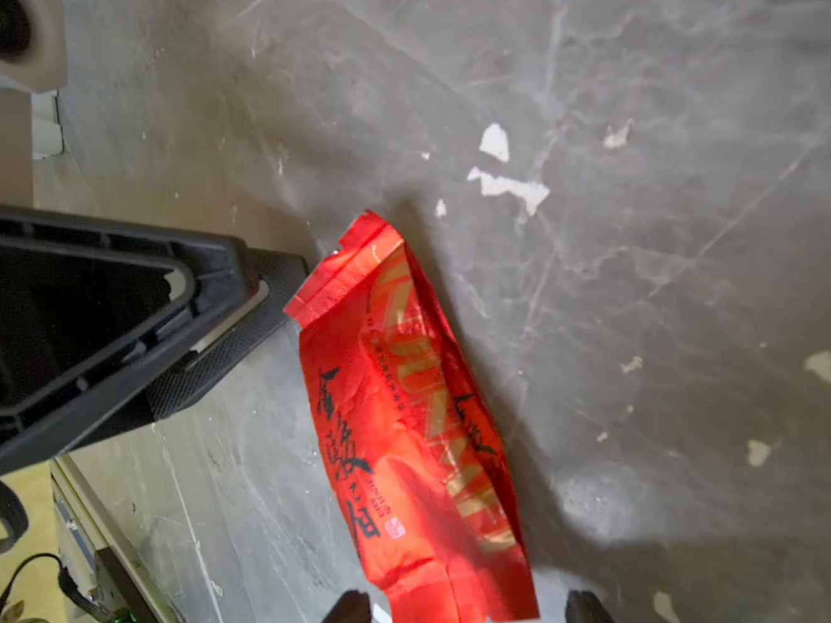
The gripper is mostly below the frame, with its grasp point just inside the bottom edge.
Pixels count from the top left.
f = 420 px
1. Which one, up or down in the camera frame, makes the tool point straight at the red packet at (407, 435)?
Up.
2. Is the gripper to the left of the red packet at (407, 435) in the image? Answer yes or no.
No.
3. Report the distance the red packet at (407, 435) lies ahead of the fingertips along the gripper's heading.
32 mm.
